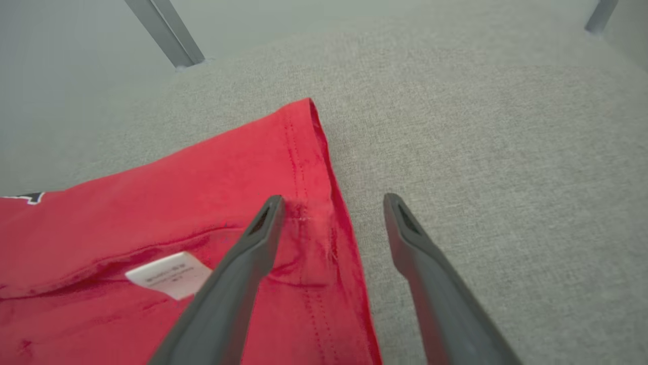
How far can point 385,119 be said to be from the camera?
178 mm

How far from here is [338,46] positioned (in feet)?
0.81

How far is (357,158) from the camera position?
16.3 cm

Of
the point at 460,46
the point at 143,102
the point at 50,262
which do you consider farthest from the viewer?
the point at 143,102

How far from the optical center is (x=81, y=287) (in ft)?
0.42

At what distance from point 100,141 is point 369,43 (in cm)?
27.1

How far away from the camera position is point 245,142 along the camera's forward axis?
0.15 m

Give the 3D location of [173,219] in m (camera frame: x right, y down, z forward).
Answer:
(-0.080, 0.021, 0.131)

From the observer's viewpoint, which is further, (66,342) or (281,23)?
(281,23)

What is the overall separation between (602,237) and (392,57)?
188mm

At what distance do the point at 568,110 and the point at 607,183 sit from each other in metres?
0.06

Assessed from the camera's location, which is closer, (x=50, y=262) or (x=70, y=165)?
(x=50, y=262)

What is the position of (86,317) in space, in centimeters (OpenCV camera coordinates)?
(-12.1, 7.0, 12.0)

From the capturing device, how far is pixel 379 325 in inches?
4.45

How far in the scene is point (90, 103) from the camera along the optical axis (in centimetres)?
28.4

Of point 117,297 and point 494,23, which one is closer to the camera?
point 117,297

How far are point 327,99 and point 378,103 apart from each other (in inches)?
1.59

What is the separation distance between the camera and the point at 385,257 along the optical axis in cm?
12.8

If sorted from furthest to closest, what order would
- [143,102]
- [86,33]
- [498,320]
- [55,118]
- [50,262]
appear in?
[86,33] > [55,118] > [143,102] > [50,262] > [498,320]

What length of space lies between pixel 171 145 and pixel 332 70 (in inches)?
5.95

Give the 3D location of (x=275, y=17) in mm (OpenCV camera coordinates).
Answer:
(-104, -341, 515)

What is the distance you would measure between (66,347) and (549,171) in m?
0.27

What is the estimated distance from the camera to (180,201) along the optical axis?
0.14 m
